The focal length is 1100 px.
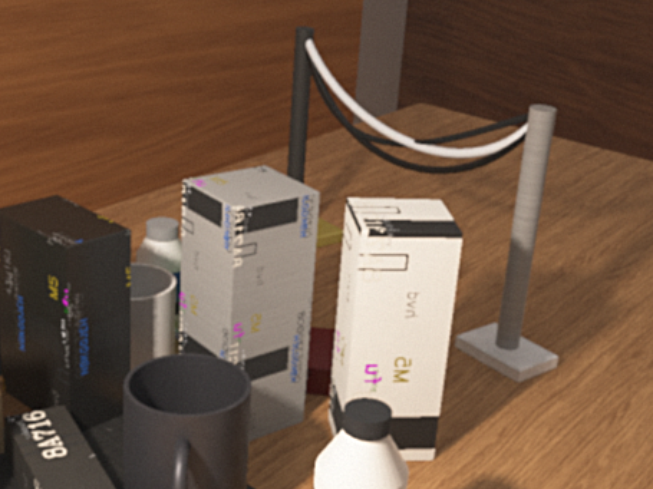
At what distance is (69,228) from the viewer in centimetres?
83.4

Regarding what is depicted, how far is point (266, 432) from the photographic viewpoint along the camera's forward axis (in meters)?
0.887

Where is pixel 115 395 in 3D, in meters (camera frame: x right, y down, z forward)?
(-0.169, 0.121, 0.885)

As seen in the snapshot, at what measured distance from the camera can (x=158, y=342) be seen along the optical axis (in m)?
0.938

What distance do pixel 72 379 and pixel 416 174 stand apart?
78.5 centimetres

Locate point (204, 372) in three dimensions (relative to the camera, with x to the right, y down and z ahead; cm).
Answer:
(-8.6, 9.0, 77.6)

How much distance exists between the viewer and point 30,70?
1365 mm

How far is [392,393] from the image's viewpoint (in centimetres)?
84.0

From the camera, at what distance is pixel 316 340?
0.990 meters

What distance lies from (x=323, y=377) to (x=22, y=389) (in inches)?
9.80

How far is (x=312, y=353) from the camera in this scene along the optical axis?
38.04 inches

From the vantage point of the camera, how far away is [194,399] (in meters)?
0.785

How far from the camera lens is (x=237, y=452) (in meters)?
0.731

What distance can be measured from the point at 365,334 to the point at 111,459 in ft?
0.712

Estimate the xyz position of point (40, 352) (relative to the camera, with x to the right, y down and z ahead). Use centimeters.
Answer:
(-22.3, 8.4, 86.3)
